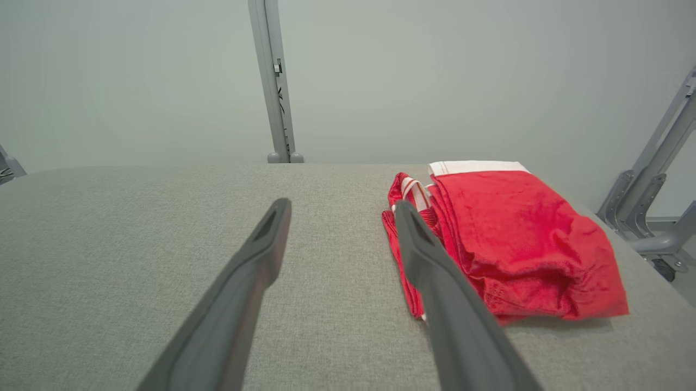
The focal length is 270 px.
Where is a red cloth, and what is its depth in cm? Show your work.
Pixel: (530, 250)
Edges: (467, 161), (581, 319)
Size in pixels = sqrt((581 - 467)**2 + (319 - 161)**2) = 195 px
True size ~ 17.7 cm
Depth = focal length * true size / size in pixels = 270 * 17.7 / 195 = 24.5 cm
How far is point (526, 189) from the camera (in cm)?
27.4
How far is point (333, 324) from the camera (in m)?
0.227
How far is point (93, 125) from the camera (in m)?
0.783
